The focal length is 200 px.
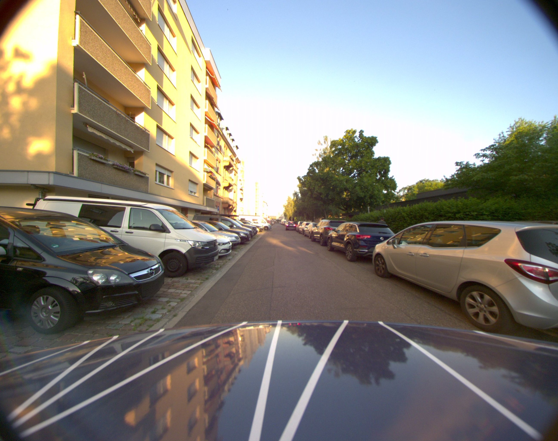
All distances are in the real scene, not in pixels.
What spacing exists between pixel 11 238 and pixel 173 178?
14623mm

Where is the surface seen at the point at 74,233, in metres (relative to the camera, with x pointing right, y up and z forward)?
(-3.92, -0.21, 3.74)

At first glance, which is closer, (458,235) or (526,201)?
(458,235)

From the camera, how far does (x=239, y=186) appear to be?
43.1 metres

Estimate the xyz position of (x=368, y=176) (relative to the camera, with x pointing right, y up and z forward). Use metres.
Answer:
(9.07, 4.78, 20.10)

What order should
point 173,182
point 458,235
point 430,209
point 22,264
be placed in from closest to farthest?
point 22,264 → point 458,235 → point 430,209 → point 173,182

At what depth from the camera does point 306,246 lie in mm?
12574

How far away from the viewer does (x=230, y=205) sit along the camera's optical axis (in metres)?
33.5

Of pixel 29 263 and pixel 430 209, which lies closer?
pixel 29 263

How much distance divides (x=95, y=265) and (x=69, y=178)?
25.8ft

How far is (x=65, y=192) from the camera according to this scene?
802cm

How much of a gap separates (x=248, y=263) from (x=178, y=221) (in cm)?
304

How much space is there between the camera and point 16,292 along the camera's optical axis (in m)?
2.48

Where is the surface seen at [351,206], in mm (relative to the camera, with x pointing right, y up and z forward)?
(8868, 2053, 24475)

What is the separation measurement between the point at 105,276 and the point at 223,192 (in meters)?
30.4

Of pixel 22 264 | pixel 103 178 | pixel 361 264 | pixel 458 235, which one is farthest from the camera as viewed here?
pixel 103 178

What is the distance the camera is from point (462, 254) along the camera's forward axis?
3.17 metres

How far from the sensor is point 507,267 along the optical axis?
2.56 m

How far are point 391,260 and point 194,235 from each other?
5.46 m

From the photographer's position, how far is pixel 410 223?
11686mm

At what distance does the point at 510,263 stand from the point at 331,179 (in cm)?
2098

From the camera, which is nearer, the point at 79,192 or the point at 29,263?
the point at 29,263

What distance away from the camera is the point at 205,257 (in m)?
5.51
